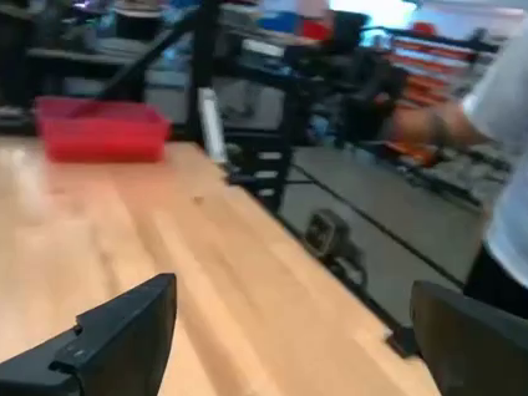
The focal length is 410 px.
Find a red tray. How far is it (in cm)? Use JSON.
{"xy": [118, 132], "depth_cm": 61.6}
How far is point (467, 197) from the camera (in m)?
3.291
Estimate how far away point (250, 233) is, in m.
0.520
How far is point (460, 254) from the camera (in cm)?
255.9
